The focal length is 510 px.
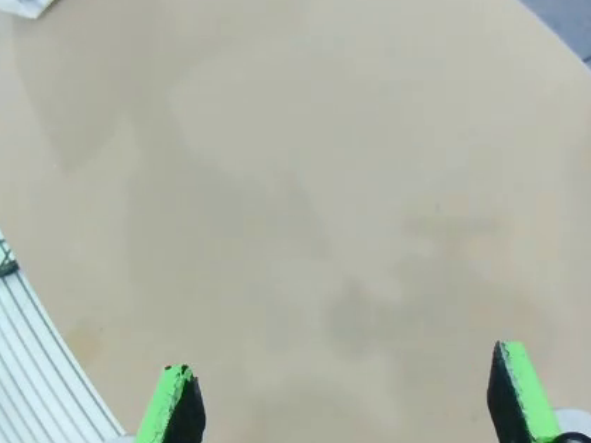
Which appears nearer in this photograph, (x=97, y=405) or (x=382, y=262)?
(x=382, y=262)

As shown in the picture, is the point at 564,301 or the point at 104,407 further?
the point at 104,407

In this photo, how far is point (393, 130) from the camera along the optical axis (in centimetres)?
47.7

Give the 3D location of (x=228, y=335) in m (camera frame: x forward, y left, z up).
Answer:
(0.468, 0.063, -0.107)

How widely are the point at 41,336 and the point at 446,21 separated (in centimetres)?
66.4

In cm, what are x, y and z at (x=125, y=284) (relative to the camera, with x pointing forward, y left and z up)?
(49.3, 17.1, -6.3)

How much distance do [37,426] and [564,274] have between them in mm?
717

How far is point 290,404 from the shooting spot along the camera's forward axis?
1.473 feet

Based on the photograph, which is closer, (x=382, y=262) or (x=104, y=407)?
(x=382, y=262)

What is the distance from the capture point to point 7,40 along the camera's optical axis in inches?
22.95

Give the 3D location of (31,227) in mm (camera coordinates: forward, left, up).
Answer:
(525, 297, -4)

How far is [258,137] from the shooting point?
19.66 inches

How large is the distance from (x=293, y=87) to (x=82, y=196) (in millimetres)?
251

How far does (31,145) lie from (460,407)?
540 mm

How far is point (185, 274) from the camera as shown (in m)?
0.485

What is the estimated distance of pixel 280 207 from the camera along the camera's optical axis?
48.2cm

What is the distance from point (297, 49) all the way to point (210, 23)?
0.107 metres

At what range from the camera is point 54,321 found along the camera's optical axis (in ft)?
1.647

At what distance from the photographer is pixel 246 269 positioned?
47.7 centimetres

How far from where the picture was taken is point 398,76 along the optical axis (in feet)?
1.590

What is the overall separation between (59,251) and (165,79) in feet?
0.715
